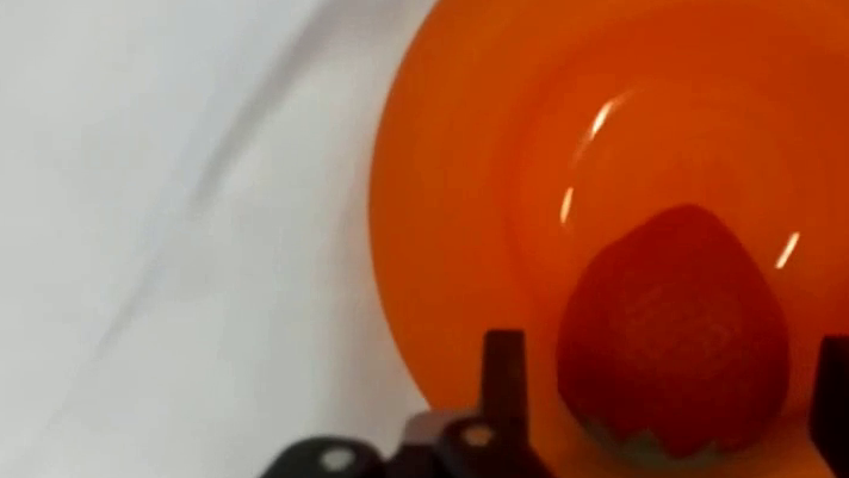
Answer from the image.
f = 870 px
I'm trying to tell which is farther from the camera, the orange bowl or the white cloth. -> The white cloth.
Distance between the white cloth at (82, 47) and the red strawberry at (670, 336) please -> Approximately 6.3 inches.
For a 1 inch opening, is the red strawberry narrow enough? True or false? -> False.
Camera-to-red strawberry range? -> Approximately 6.4 inches.
